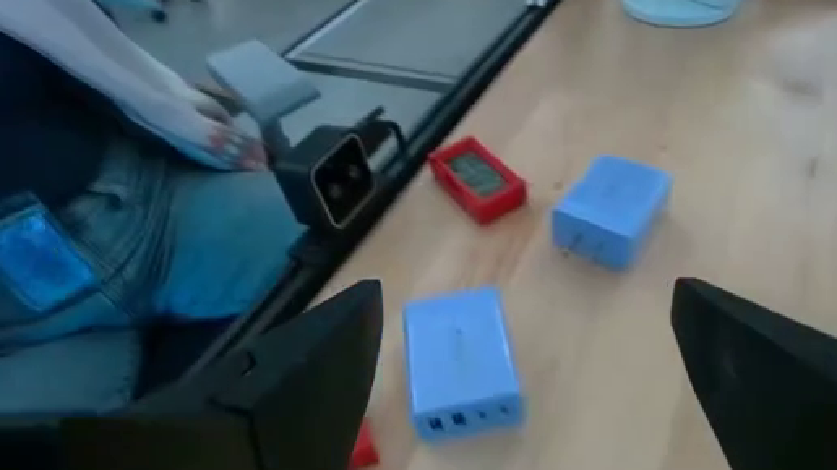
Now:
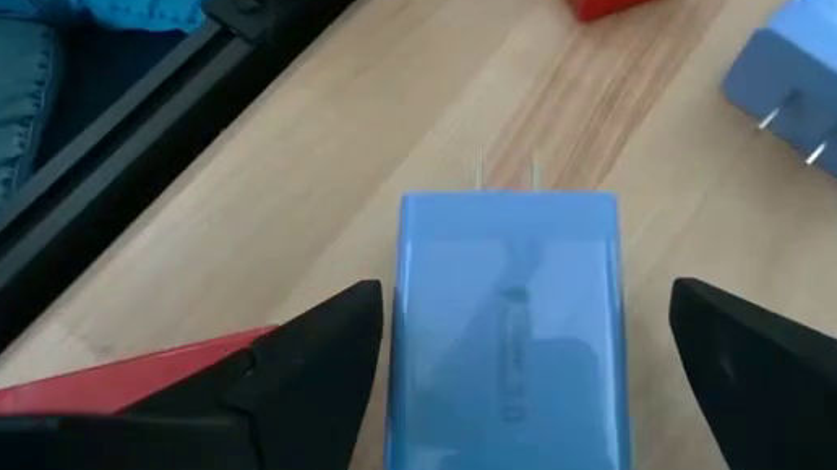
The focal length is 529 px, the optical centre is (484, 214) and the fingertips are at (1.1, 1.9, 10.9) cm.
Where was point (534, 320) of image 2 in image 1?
[467, 338]
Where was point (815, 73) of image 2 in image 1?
[583, 224]
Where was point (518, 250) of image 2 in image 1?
[456, 316]
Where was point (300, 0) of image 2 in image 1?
[338, 242]
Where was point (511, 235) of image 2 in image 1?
[452, 311]
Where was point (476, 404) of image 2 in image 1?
[445, 372]
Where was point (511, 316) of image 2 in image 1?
[457, 339]
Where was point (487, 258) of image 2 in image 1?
[443, 320]
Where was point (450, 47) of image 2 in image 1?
[417, 249]
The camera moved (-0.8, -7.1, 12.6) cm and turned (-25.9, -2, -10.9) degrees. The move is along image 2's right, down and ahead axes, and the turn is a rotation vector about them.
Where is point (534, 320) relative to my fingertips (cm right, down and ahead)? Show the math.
Same point in image 1: (467, 338)
Lens distortion: small
Corrected for the turn = (467, 338) rotated by (25.9, 2, 10.9) degrees = (486, 92)
Parallax in y = 92 - 320 = -228 px
Pixels from centre = 92 - 214 = -122 px
Depth = (focal length × move down - pixels from centre × move ahead) / parallax = (529 × (-7.1) - (-122) × 12.6) / (-228) = (-3755.9 - (-1537.2)) / (-228) = -2218.7 / (-228) = 9.7 cm
Right of the camera = (x - centre x) × depth / focal length = (534 - 484) × 9.7 / 529 = 0.9 cm
Down from the camera = (y - centre y) × depth / focal length = (320 - 214) × 9.7 / 529 = 1.9 cm
From the fingertips = (right, down, depth) - fingertips = (0.9, 1.9, 9.7) - (1.1, 1.9, 10.9) = (-0.2, 0.0, -1.2) cm
If I closed now, would that point be between the fingertips? yes
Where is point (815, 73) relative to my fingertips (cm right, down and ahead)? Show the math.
Same point in image 1: (583, 224)
Lens distortion: small
Corrected for the turn = (583, 224) rotated by (25.9, 2, 10.9) degrees = (633, -6)
Parallax in x = 633 - 815 = -182 px
Pixels from centre = 633 - 484 = 149 px
Depth = (focal length × move right - pixels from centre × move ahead) / parallax = (529 × (-0.8) - 149 × 12.6) / (-182) = (-423.2 - 1877.4) / (-182) = -2300.6 / (-182) = 12.6 cm
Right of the camera = (x - centre x) × depth / focal length = (815 - 484) × 12.6 / 529 = 7.9 cm
Down from the camera = (y - centre y) × depth / focal length = (73 - 214) × 12.6 / 529 = -3.4 cm
From the fingertips = (right, down, depth) - fingertips = (7.9, -3.4, 12.6) - (1.1, 1.9, 10.9) = (6.8, -5.3, 1.7) cm
If I closed now, would that point be between the fingertips? no
